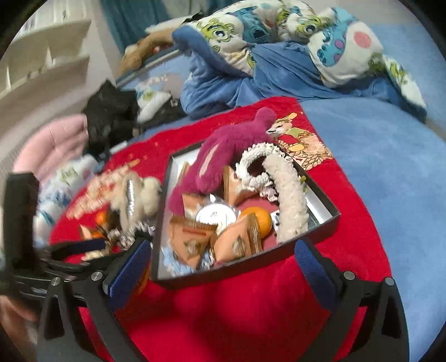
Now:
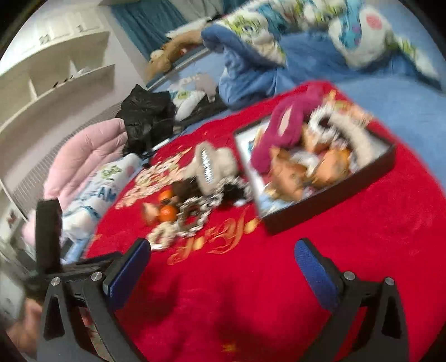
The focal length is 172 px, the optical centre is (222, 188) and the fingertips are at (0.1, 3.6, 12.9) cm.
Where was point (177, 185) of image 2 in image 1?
[109, 211]
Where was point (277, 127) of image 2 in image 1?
[199, 166]
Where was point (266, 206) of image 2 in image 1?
[166, 264]
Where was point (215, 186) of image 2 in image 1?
[129, 228]
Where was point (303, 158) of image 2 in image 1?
[216, 212]
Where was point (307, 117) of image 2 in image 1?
[237, 157]
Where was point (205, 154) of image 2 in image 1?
[131, 184]
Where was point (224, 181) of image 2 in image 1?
[135, 226]
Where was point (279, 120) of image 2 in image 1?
[203, 158]
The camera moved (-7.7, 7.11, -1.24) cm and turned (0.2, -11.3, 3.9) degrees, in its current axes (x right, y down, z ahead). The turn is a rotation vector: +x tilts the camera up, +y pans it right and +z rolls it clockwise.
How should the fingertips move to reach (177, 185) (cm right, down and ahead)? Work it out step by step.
Match in image 1: (109, 211)
Lens distortion: too large to triangulate
Depth by eye ≈ 36.4 cm
Right of the camera ≈ -9.8 cm
Down from the camera ≈ -0.6 cm
Offset = (right, down, depth) − fingertips = (-9.8, -0.6, 36.4) − (0.1, 3.6, 12.9) = (-9.9, -4.2, 23.5) cm
Between the fingers? no
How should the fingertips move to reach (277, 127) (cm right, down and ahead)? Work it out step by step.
Match in image 1: (199, 166)
Lens distortion: too large to triangulate
Depth by eye ≈ 26.7 cm
Right of the camera ≈ 9.3 cm
Down from the camera ≈ -10.4 cm
Offset = (right, down, depth) − fingertips = (9.3, -10.4, 26.7) − (0.1, 3.6, 12.9) = (9.2, -14.0, 13.8) cm
Between the fingers? no
